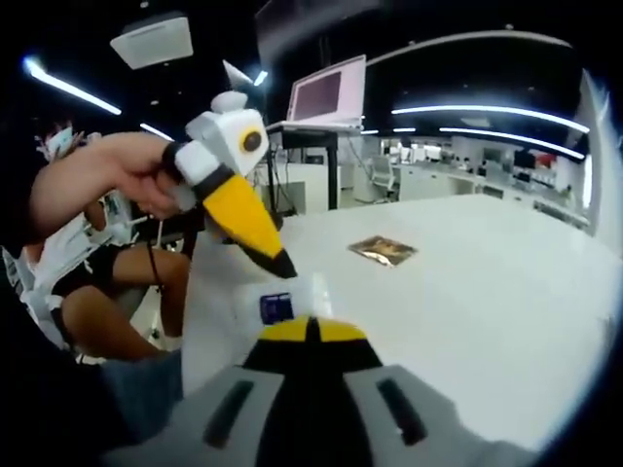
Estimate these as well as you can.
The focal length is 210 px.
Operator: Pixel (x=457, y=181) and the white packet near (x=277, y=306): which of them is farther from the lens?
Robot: pixel (x=457, y=181)
